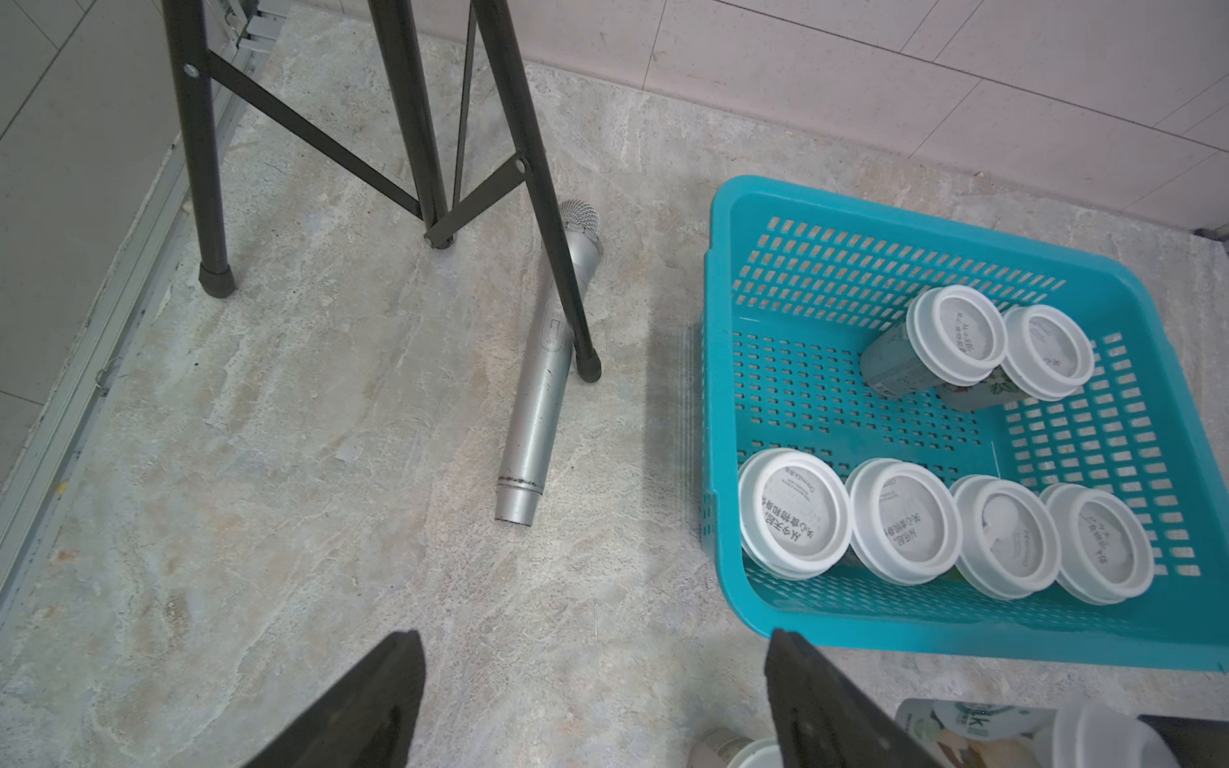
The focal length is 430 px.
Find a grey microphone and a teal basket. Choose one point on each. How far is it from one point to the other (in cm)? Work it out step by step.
Grey microphone: at (548, 347), depth ≈ 30.0 cm
Teal basket: at (817, 265), depth ≈ 32.6 cm
Difference in the image plane ≈ 21.0 cm
Depth difference = 32.6 - 30.0 = 2.6 cm
Distance = sqrt(difference in the image plane^2 + depth difference^2) = sqrt(21.0^2 + 2.6^2) = 21.2 cm
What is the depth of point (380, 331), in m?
0.32
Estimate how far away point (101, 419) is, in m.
0.27
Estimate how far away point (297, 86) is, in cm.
36.7
